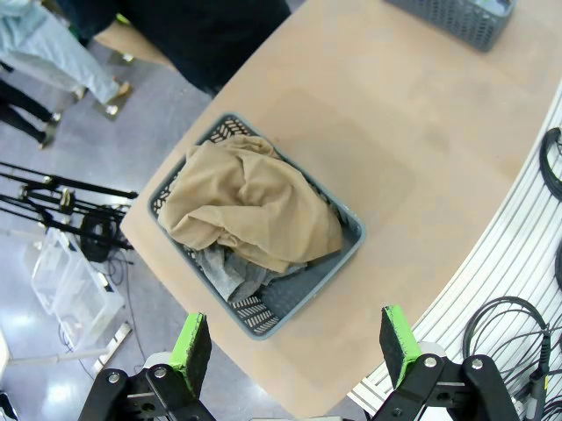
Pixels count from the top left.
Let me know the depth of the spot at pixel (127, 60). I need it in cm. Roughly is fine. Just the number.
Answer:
204
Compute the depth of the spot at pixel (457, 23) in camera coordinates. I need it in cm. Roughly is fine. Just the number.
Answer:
48
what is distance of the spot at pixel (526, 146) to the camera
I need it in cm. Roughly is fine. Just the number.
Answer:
46
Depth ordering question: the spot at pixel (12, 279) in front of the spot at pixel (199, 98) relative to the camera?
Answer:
No.
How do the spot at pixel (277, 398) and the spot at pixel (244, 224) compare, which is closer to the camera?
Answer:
spot at pixel (244, 224)
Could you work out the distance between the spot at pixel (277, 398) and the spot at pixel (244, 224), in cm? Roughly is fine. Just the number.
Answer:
35
